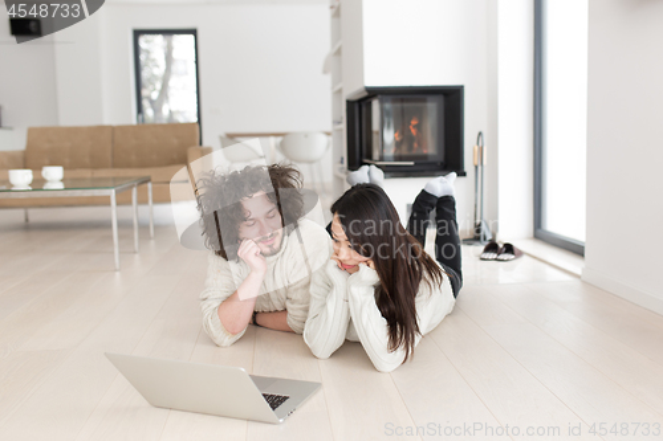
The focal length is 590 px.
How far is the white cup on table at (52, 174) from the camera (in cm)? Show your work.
Edge pixels: (41, 173), (63, 173)
Real size: about 13.0 cm
Size in the image = 63 - 41 = 22 px
Distance = focal length * real size / size in the image = 590 * 13.0 / 22 = 348.6 cm
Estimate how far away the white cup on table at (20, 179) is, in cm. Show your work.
Edge pixels: (8, 178), (33, 178)
Real size: about 12.7 cm
Size in the image = 33 - 8 = 25 px
Distance = focal length * real size / size in the image = 590 * 12.7 / 25 = 299.7 cm
